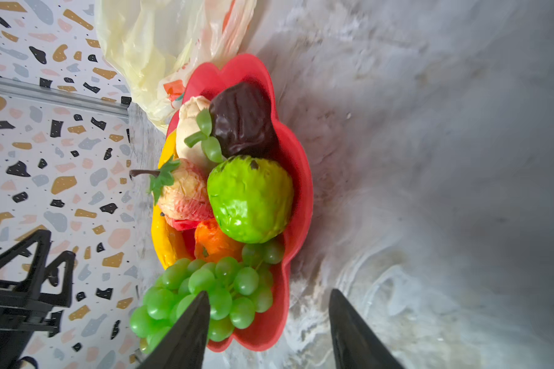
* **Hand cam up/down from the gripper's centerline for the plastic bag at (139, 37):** Up.
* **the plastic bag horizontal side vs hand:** Left.
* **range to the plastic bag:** 30 centimetres.
